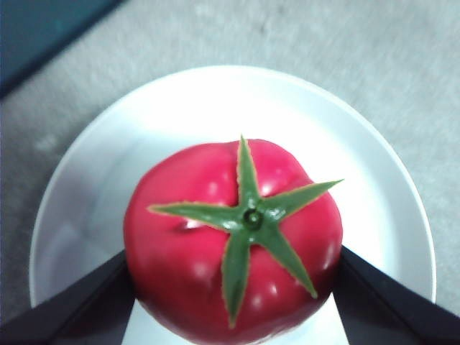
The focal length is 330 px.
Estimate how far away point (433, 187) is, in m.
0.204
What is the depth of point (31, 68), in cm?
17.8
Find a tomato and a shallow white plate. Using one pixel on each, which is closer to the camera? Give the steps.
Tomato: at (230, 244), depth ≈ 10.4 cm
Shallow white plate: at (215, 108), depth ≈ 18.8 cm
Comparison: 10.4 < 18.8
Closer: tomato
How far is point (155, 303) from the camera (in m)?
0.108
